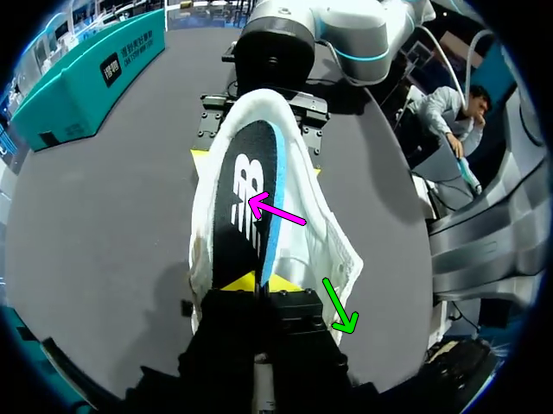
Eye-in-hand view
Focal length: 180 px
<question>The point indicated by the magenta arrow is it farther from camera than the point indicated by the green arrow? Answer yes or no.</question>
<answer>No</answer>
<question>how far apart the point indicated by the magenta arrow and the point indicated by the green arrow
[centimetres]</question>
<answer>The distance is about 19.8 centimetres.</answer>
